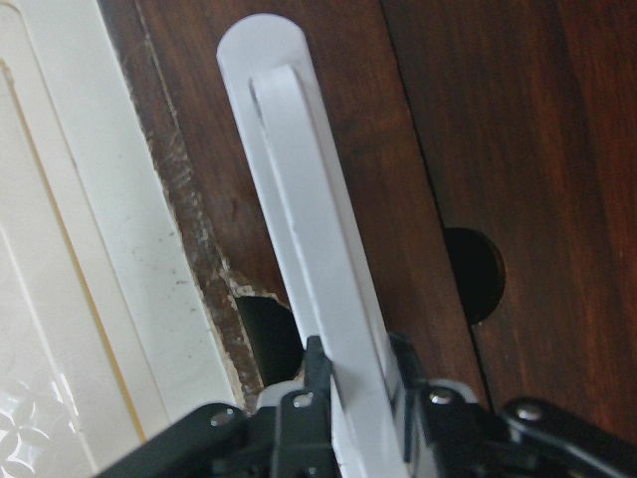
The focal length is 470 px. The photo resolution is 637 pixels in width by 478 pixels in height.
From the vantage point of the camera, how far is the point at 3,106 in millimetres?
166

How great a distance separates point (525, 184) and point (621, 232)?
1.69 inches

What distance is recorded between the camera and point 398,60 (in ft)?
0.55

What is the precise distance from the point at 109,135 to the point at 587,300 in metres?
0.19

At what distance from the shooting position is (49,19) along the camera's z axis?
6.44 inches

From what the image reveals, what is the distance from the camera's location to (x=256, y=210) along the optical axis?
168 millimetres

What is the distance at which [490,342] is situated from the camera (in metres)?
0.18

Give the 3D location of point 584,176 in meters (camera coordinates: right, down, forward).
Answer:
(0.097, -0.023, 0.175)

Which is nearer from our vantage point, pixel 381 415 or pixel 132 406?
pixel 381 415

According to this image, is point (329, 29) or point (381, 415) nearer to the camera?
point (381, 415)

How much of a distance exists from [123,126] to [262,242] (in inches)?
2.56

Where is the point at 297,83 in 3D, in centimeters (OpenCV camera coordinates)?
(-0.8, -4.4, 13.3)

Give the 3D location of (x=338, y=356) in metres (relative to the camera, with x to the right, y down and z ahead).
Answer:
(0.004, 0.035, 0.138)

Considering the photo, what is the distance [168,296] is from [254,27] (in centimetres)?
10.0

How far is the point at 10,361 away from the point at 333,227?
0.14m

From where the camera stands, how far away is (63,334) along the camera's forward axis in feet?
0.58

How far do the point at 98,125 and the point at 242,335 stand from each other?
92mm

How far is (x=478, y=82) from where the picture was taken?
17.0 cm

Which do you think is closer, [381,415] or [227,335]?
[381,415]

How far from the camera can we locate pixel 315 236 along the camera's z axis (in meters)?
0.14

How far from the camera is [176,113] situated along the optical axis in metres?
0.16
